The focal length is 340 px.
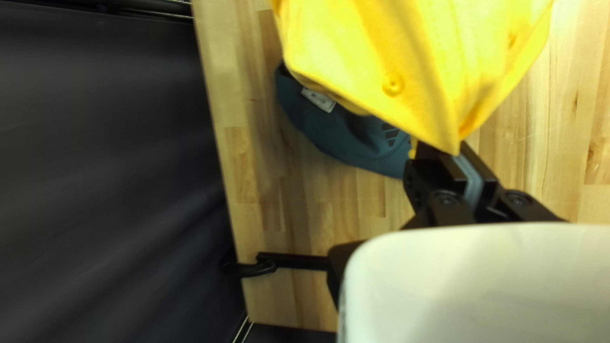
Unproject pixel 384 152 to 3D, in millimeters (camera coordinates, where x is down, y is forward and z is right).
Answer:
(-18, 483, 117)

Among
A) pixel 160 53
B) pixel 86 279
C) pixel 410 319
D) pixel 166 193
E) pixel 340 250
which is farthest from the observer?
pixel 166 193

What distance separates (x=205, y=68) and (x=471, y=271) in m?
0.565

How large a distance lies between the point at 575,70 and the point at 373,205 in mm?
328

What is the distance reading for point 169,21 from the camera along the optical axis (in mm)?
525

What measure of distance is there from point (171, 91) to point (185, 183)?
0.569 feet

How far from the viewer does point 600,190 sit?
47.2 cm

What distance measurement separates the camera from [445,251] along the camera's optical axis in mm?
72

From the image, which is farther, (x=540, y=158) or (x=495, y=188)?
(x=540, y=158)

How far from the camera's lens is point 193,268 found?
700 millimetres

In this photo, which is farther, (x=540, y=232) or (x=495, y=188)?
(x=495, y=188)

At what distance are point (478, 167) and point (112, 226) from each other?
50.9 centimetres

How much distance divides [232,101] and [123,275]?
0.323 m

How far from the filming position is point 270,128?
1.866 ft

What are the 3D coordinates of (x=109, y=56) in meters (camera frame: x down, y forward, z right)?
(-0.146, 0.453, -0.260)

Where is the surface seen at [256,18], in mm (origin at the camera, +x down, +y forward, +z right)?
(-226, 518, -72)

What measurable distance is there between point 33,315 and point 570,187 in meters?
0.715

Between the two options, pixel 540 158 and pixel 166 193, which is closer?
pixel 540 158

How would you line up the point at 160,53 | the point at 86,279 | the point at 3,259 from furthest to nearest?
the point at 160,53 > the point at 86,279 > the point at 3,259

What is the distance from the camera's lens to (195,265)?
70.7 cm

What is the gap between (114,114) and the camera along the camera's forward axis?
18.63 inches

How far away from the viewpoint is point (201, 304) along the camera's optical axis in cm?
74.6

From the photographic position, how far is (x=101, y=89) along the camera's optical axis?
447 mm
